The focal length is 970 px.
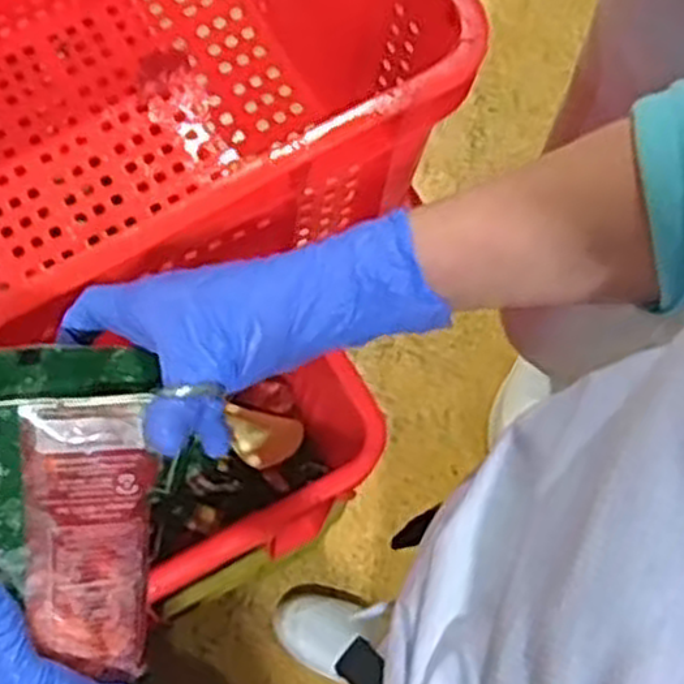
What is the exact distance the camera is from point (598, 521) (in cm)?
28.1

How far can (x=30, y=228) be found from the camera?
0.778 meters

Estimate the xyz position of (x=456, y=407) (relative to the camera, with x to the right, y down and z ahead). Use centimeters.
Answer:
(14.6, 9.0, 130.2)

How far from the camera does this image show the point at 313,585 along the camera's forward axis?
4.019 feet

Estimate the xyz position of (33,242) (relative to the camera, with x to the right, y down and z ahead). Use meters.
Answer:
(-0.253, -0.079, 0.776)

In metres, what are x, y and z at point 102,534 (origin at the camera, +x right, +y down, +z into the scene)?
(-0.100, 0.081, 0.391)

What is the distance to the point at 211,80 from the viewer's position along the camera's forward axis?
84.1cm

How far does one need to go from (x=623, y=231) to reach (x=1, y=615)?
0.282 m

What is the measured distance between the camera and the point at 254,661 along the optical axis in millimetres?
1188

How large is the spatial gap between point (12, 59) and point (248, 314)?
21.46 inches

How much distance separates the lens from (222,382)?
0.392m

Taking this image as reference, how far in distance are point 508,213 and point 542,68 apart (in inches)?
46.06

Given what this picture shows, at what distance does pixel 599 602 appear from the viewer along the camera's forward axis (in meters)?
0.267

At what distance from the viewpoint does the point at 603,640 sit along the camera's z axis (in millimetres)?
259

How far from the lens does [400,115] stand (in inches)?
22.46
